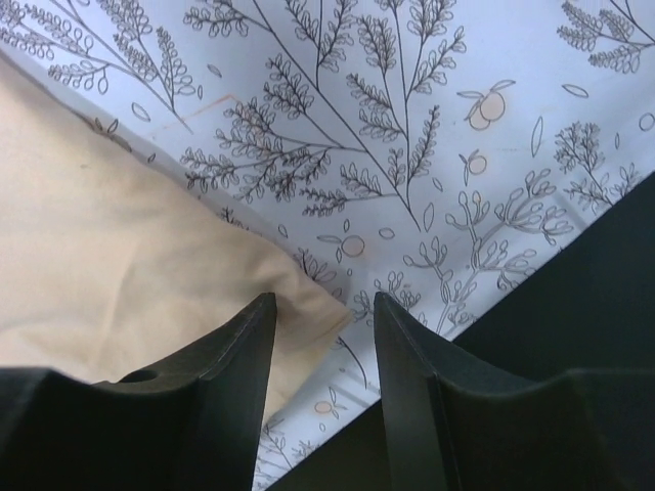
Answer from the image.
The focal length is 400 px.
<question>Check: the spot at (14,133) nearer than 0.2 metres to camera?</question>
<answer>yep</answer>
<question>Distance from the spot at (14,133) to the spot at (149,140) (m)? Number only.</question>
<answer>0.041</answer>
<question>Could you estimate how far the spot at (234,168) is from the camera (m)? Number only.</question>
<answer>0.138</answer>
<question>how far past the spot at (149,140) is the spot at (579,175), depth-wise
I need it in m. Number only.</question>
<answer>0.022</answer>
